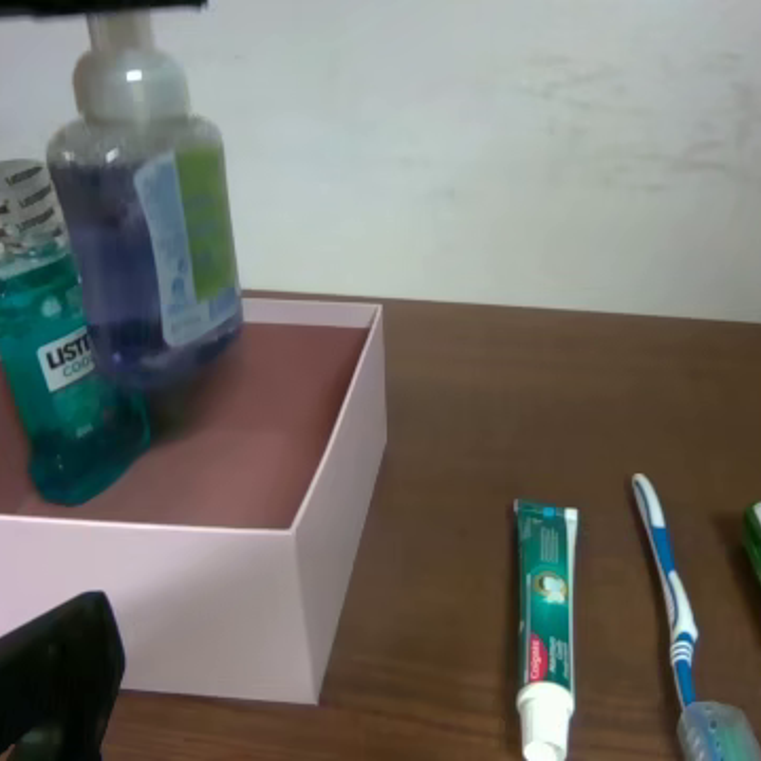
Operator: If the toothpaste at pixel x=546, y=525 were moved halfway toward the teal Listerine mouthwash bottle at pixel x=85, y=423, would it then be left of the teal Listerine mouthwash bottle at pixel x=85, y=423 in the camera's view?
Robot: no
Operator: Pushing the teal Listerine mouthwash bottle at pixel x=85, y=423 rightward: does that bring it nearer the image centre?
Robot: yes
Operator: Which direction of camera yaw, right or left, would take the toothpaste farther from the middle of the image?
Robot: left
